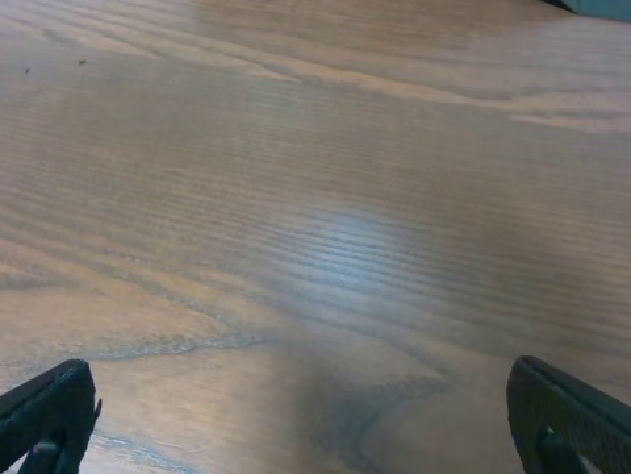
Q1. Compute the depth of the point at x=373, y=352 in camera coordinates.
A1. Approx. 0.197 meters

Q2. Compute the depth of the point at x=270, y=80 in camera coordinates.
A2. Approx. 0.294 meters

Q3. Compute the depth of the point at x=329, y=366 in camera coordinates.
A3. Approx. 0.192 meters

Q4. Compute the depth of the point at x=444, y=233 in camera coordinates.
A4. Approx. 0.233 meters

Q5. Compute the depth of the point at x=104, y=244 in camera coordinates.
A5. Approx. 0.219 meters

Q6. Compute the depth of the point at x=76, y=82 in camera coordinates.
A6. Approx. 0.286 meters

